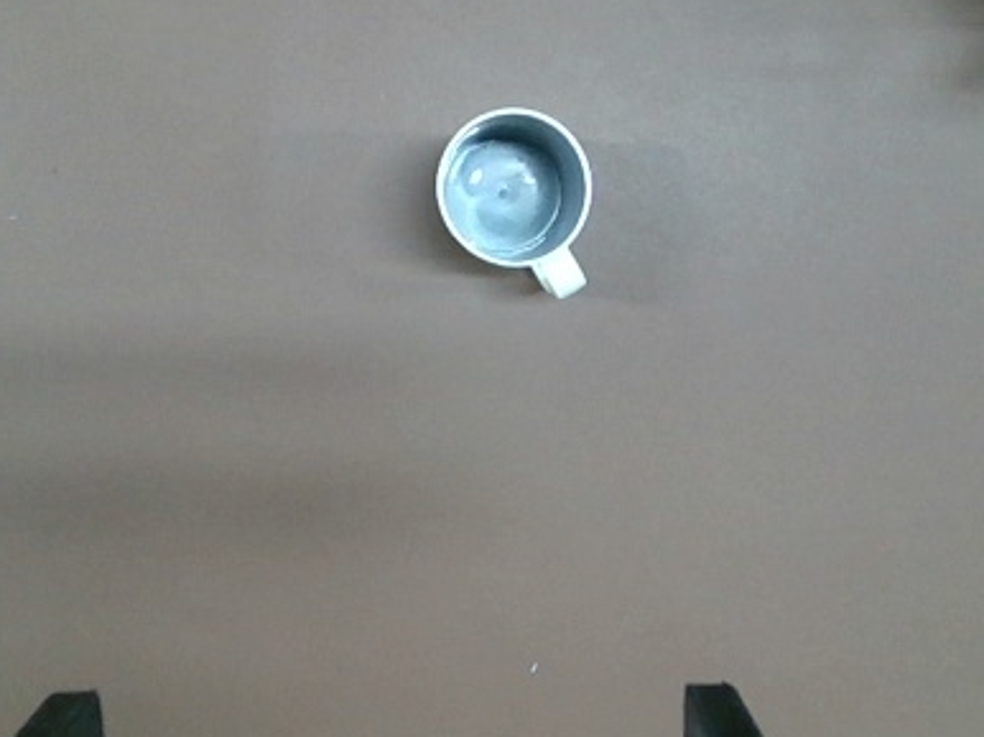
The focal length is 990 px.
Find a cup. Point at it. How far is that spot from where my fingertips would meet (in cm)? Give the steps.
Where the fingertips would meet: pixel (397, 702), depth: about 16.4 cm
Cup: pixel (516, 174), depth: about 59.4 cm
Ahead = object depth - fingertip depth = 59.4 - 16.4 = 43.0 cm
Right of the fingertips: about 4.3 cm
Down from the fingertips: about -16.1 cm
Total distance = sqrt(ahead^2 + right^2 + down^2) = sqrt(43.0^2 + 4.3^2 + (-16.1)^2) = 46.1 cm
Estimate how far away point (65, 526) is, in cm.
63.4
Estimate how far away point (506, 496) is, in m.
0.635
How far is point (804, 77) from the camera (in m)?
0.604
